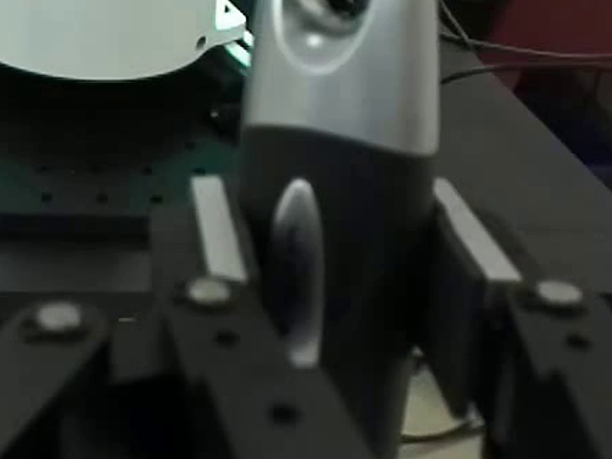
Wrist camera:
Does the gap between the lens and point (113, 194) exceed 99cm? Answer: No.
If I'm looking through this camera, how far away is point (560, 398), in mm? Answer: Roughly 109mm.
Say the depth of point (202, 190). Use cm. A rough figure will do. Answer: Roughly 16cm.
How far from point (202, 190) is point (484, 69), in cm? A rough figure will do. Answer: Roughly 54cm.
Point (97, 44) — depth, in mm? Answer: Roughly 483mm.
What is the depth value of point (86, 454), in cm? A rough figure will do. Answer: Roughly 12cm.
